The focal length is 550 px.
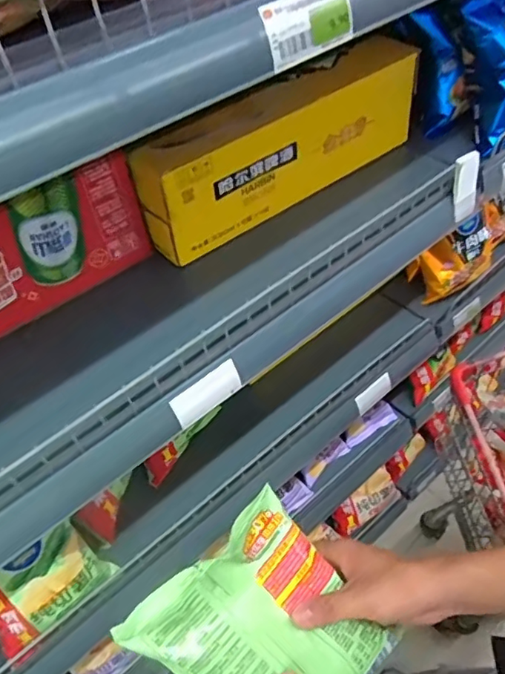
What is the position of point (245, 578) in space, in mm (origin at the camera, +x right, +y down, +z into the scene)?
(-5, 183, 401)

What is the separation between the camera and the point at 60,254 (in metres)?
0.60

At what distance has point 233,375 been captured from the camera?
0.58m

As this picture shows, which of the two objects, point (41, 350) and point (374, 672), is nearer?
point (41, 350)

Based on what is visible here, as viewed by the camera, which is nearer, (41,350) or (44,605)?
(44,605)

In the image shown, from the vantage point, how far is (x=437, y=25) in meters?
0.76

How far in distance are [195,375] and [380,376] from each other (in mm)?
440

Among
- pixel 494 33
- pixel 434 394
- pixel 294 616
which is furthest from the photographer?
pixel 434 394

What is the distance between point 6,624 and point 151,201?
50.3 centimetres

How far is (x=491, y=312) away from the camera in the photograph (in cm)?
124.0

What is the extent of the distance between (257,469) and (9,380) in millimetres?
359

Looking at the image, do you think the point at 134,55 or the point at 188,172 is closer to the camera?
the point at 134,55

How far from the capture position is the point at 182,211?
622 millimetres

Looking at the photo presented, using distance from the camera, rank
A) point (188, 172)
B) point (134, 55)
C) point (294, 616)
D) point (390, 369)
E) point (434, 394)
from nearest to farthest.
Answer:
point (134, 55), point (294, 616), point (188, 172), point (390, 369), point (434, 394)

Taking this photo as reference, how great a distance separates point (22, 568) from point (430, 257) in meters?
0.77

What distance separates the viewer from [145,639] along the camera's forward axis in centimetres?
38.7

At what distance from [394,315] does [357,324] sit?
8.2 cm

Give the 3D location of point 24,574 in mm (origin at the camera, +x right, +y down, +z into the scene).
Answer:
(-251, 263, 598)

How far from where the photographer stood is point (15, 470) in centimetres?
46.9

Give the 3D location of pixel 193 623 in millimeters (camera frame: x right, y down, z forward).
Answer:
(-43, 208, 384)

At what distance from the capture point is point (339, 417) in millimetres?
879

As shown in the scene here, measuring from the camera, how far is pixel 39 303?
62.1cm

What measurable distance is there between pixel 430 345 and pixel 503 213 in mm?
281
